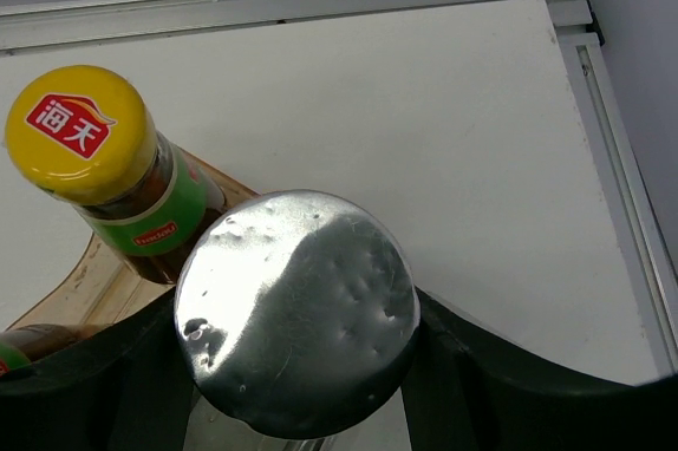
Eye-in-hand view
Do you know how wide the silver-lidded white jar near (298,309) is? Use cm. Looks like 5.4 centimeters.
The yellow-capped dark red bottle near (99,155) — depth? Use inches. 4.0 inches or so.
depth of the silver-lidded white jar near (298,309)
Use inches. 4.0 inches, roughly.
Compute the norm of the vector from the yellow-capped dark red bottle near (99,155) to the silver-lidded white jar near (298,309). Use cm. 5.6 centimeters or so.
